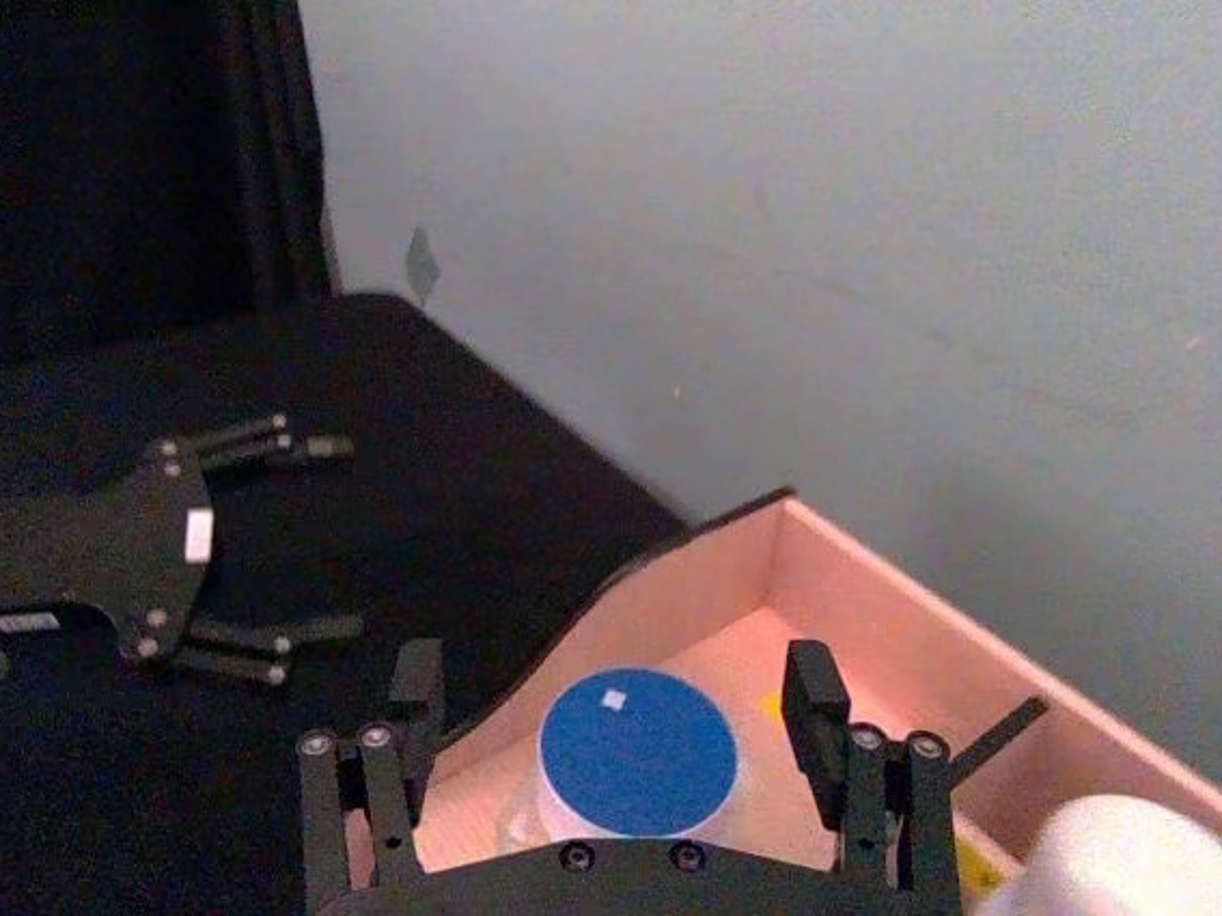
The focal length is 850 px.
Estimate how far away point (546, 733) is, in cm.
22.4
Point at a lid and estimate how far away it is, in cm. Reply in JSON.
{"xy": [636, 757], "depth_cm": 21.9}
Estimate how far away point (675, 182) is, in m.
0.453
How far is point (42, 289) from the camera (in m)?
0.772
